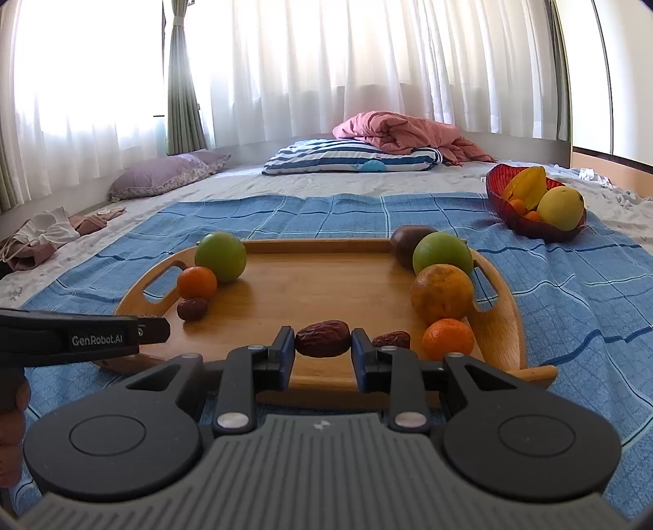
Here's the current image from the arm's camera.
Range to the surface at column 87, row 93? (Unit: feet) 3.0 ft.
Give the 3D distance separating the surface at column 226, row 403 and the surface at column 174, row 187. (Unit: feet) 4.6 ft.
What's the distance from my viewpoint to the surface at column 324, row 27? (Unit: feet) 4.4 ft.
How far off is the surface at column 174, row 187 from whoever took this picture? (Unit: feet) 4.1 ft.
